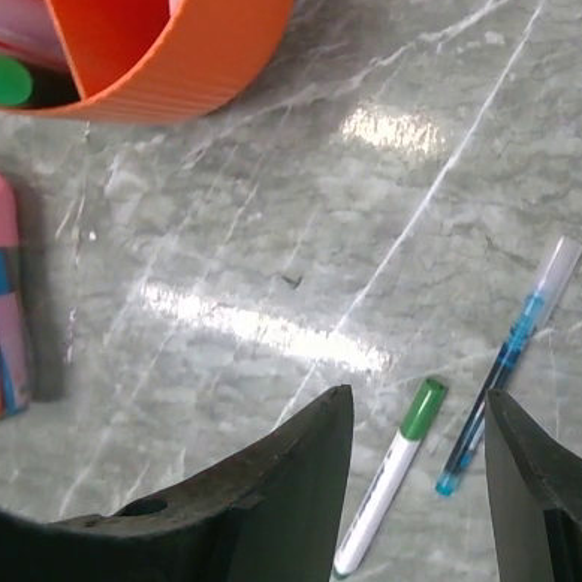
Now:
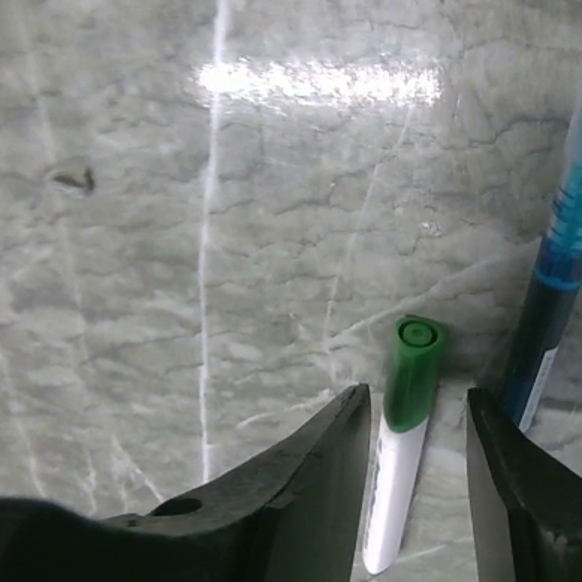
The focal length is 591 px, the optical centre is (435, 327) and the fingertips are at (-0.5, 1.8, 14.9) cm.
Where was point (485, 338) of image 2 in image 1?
[463, 397]
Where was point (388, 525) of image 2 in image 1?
[367, 530]
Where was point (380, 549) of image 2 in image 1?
[353, 552]
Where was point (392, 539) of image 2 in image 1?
[363, 546]
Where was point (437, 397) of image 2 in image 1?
[429, 429]
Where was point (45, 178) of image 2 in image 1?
[273, 276]
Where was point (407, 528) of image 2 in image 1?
[372, 541]
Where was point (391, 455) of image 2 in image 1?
[395, 461]
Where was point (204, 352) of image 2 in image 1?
[300, 388]
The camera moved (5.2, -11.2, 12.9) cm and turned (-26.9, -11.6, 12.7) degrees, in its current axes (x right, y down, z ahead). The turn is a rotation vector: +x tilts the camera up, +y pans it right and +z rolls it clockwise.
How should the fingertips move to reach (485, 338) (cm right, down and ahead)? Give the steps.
Match in image 1: (463, 397)
Lens distortion: small
With the camera's turn undone = (463, 397) rotated by (26.9, 11.6, -12.7) degrees = (576, 86)
Disparity in y = 86 - 338 = -252 px
Pixels from centre = 86 - 327 = -241 px
Depth = (focal length * move down - pixels from centre * move ahead) / disparity = (591 * (-11.2) - (-241) * 12.9) / (-252) = (-6619.2 - (-3108.9)) / (-252) = -3510.3 / (-252) = 13.9 cm
Right of the camera = (x - centre x) * depth / focal length = (485 - 435) * 13.9 / 591 = 1.2 cm
Down from the camera = (y - centre y) * depth / focal length = (338 - 327) * 13.9 / 591 = 0.3 cm
Offset = (right, down, depth) - fingertips = (1.2, 0.3, 13.9) - (-0.5, 1.8, 14.9) = (1.7, -1.5, -1.0) cm
Is that point where the fingertips would close? maybe
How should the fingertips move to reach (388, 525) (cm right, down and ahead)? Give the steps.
Match in image 1: (367, 530)
Lens distortion: small
With the camera's turn undone = (367, 530) rotated by (26.9, 11.6, -12.7) degrees = (503, 242)
Disparity in y = 242 - 525 = -283 px
Pixels from centre = 242 - 327 = -85 px
Depth = (focal length * move down - pixels from centre * move ahead) / disparity = (591 * (-11.2) - (-85) * 12.9) / (-283) = (-6619.2 - (-1096.5)) / (-283) = -5522.7 / (-283) = 19.5 cm
Right of the camera = (x - centre x) * depth / focal length = (388 - 435) * 19.5 / 591 = -1.6 cm
Down from the camera = (y - centre y) * depth / focal length = (525 - 327) * 19.5 / 591 = 6.5 cm
Offset = (right, down, depth) - fingertips = (-1.6, 6.5, 19.5) - (-0.5, 1.8, 14.9) = (-1.1, 4.7, 4.6) cm
Is that point where the fingertips would close? no
